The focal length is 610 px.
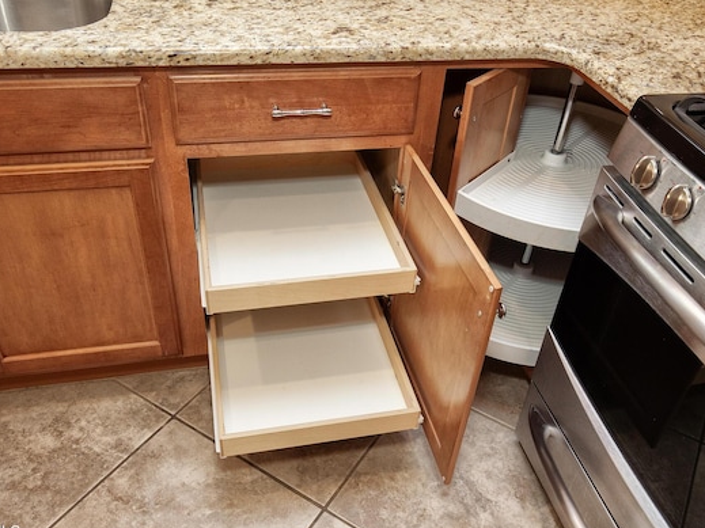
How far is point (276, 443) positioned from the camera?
125cm

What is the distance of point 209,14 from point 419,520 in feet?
3.79

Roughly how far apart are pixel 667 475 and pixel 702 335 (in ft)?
0.83

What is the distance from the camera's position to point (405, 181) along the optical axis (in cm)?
134

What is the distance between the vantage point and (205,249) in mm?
1234

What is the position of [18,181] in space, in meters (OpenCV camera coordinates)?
(-0.64, -0.16, 1.17)

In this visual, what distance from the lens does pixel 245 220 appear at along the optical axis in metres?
1.42

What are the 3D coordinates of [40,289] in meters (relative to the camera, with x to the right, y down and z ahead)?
(-0.68, 0.06, 1.32)

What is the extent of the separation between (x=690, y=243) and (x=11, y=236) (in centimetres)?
123

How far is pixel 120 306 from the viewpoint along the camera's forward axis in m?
1.40

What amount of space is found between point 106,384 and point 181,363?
0.20m

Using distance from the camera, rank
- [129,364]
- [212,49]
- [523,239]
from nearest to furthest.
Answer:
[212,49] < [523,239] < [129,364]

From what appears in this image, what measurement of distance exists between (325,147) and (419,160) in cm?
20

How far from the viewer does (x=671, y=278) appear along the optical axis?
2.89 ft

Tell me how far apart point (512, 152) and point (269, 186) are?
2.02 ft

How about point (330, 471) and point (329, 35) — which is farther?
point (330, 471)

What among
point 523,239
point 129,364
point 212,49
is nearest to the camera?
point 212,49

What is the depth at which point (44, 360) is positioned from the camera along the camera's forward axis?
4.71ft

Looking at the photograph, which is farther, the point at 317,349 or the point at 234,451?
the point at 317,349

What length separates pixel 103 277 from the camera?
1.34 meters

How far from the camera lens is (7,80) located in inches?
42.1

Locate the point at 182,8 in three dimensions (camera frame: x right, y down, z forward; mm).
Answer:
(-343, -516, 1236)

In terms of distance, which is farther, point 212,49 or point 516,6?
point 516,6
